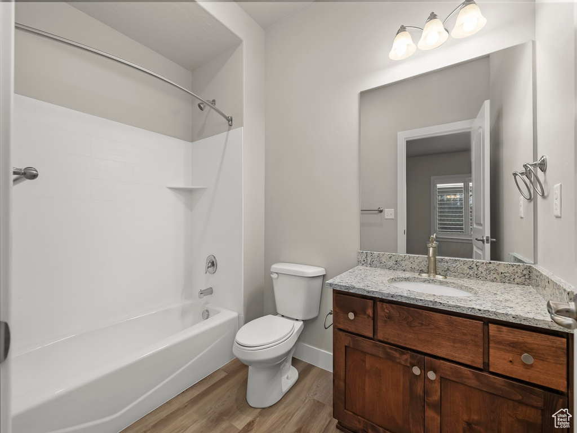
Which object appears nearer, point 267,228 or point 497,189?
point 497,189

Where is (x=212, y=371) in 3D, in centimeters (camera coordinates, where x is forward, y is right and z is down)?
(189, -55, 112)

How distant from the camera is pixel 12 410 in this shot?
1.06 meters

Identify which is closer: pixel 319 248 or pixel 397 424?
pixel 397 424

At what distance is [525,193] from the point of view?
1259 mm

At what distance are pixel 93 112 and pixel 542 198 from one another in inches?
108

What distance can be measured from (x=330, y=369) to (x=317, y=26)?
2.56 metres

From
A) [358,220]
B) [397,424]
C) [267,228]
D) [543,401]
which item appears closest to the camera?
[543,401]

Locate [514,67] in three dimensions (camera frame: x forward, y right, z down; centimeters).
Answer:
(131, 113, -75)

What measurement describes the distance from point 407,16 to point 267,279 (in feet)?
6.96

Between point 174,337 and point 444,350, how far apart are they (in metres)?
1.52

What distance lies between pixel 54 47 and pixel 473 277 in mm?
2954

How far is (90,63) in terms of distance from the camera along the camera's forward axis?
1913mm

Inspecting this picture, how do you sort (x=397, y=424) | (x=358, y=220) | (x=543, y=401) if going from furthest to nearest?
1. (x=358, y=220)
2. (x=397, y=424)
3. (x=543, y=401)

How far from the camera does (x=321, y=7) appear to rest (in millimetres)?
1957

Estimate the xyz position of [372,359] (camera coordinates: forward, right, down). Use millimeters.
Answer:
(1224, 396, 671)

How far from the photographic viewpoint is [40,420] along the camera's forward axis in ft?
3.65

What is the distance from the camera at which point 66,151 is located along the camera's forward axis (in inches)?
69.0

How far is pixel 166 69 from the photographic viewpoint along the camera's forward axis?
2.40 metres

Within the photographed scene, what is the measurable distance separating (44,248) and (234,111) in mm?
1620

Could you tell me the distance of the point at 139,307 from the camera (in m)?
2.15

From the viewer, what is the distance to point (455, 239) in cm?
147

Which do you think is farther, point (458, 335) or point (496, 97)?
point (496, 97)
